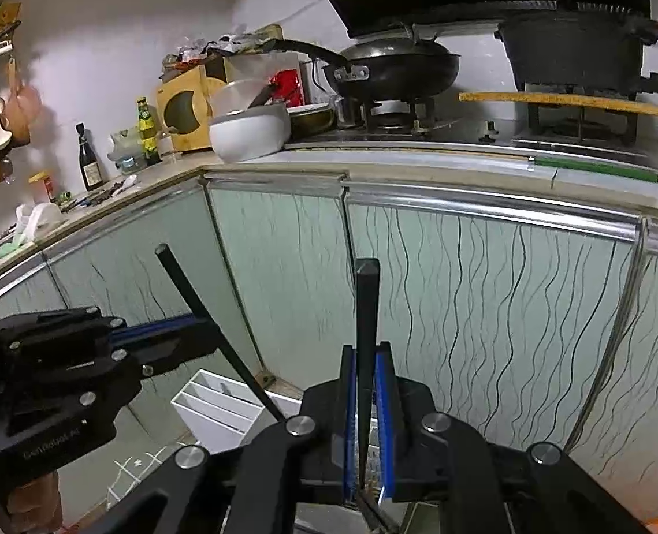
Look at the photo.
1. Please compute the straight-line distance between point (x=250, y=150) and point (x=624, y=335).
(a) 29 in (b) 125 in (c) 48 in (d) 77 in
(a) 29 in
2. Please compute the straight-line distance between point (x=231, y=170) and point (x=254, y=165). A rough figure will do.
4 in
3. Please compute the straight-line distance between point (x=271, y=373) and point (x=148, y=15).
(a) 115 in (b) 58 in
(b) 58 in
